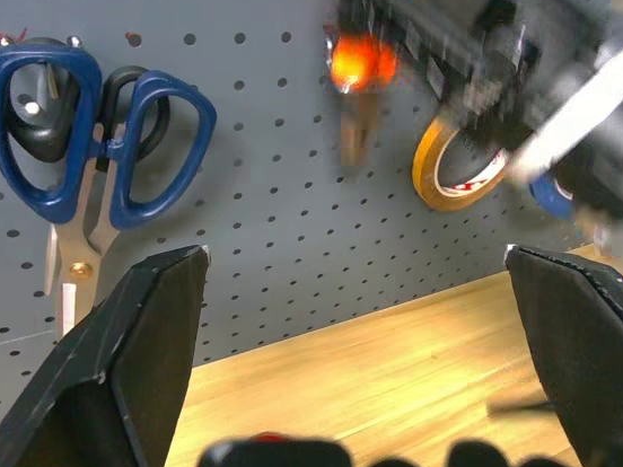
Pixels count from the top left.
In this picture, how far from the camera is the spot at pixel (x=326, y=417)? 14.3 inches
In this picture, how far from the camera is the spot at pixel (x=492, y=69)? 5.5 inches
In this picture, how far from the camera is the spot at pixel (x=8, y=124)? 6.9 inches
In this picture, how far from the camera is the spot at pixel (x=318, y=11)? 8.8 inches
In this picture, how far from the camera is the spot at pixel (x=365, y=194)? 12.9 inches
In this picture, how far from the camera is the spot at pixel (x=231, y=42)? 8.6 inches
